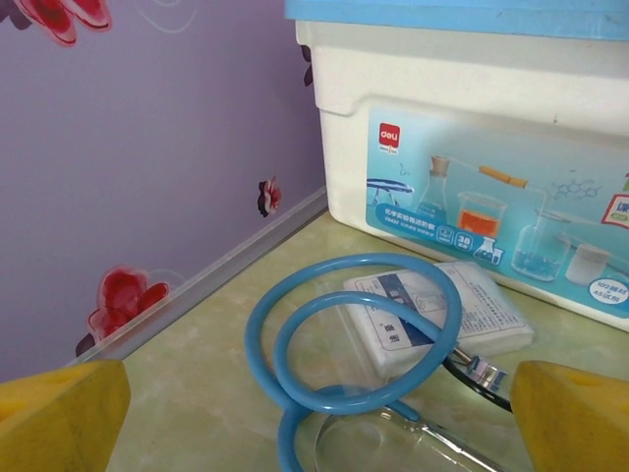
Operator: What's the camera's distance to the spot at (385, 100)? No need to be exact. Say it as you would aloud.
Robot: twenty-five centimetres
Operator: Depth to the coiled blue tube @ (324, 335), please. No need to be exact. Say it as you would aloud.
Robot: twenty-four centimetres
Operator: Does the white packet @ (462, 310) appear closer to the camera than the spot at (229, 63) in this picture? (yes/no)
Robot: yes
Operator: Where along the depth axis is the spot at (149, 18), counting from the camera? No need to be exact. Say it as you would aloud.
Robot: twenty-six centimetres
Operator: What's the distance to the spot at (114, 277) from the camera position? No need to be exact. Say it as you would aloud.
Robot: thirty centimetres
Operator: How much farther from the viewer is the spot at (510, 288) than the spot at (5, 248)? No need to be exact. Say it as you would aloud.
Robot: four centimetres
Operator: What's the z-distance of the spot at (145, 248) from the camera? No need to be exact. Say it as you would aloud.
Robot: thirty-one centimetres
